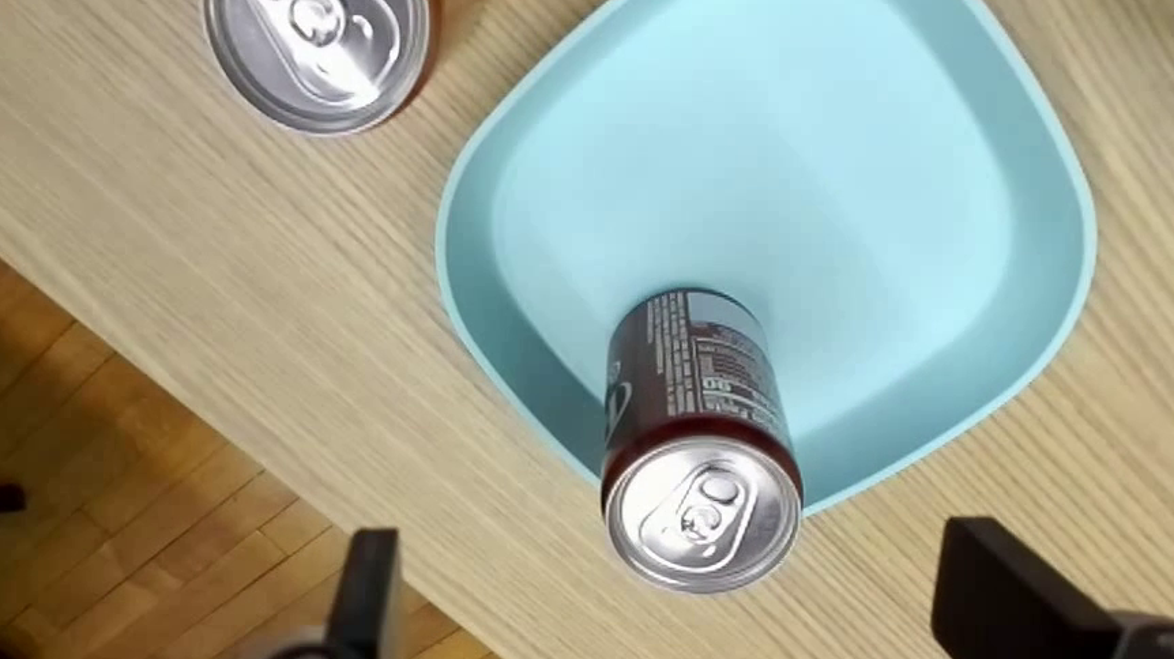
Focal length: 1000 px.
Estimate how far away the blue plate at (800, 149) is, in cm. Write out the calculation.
Physical size ≈ 18.1 cm
Edges: (522, 414), (1012, 46)
Apparent size = √((1012 − 522)² + (414 − 46)²) = 613 px
Distance from the camera = focal length × physical size / apparent size = 1000 × 18.1 / 613 = 29.5 cm
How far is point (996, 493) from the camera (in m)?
0.378
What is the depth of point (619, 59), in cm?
31.6
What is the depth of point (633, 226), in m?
0.342
